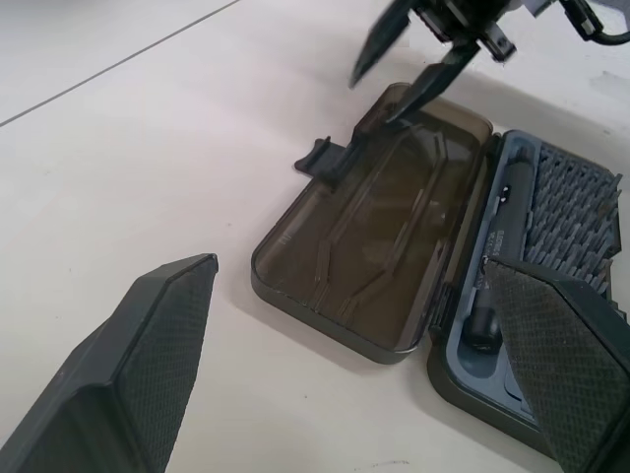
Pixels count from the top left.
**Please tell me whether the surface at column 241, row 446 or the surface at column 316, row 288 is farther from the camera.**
The surface at column 316, row 288, by depth.

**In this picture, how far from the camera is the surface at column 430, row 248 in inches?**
Roughly 7.8 in.

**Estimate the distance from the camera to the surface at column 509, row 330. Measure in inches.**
Around 3.5 in.

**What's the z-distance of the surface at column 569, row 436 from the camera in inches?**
Its depth is about 2.7 in.

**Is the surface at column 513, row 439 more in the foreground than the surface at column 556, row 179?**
Yes

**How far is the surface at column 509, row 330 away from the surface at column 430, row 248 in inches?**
~4.4 in

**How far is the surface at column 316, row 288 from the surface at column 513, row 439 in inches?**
approx 3.8 in

